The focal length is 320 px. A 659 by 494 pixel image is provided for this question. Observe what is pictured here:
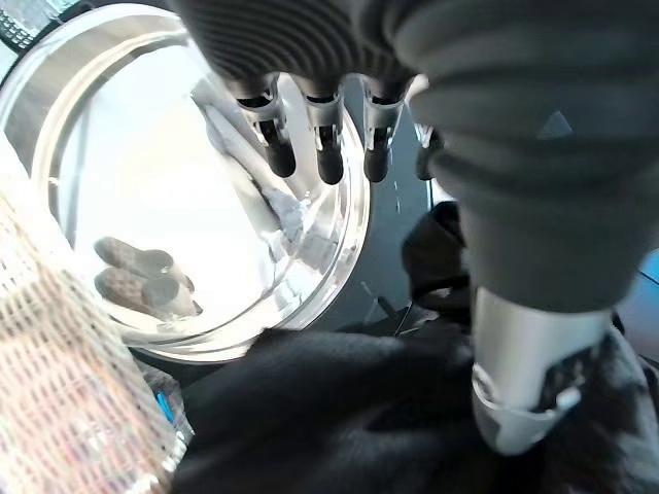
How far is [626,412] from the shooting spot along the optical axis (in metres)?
0.095

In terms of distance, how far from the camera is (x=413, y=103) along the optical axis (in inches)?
2.49

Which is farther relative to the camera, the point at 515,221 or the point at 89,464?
the point at 89,464

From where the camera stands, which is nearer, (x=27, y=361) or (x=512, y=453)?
(x=512, y=453)

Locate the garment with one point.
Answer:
(351, 412)

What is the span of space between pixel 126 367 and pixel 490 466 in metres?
0.181

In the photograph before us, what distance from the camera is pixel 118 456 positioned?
166 mm

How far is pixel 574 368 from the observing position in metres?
0.070

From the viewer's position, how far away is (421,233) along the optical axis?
18.2 cm

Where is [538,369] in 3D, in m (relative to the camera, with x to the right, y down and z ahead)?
(0.045, 0.024, 0.073)

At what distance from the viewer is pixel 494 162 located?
0.180ft

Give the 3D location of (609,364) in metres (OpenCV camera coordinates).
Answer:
(0.084, 0.031, 0.100)

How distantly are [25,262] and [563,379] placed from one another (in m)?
0.242

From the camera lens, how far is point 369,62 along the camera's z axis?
0.072 m

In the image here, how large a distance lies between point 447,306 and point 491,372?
91 millimetres

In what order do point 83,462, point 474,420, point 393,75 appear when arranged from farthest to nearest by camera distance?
point 83,462 > point 474,420 > point 393,75

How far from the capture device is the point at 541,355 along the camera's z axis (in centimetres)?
7.0

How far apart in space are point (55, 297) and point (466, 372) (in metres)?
0.209
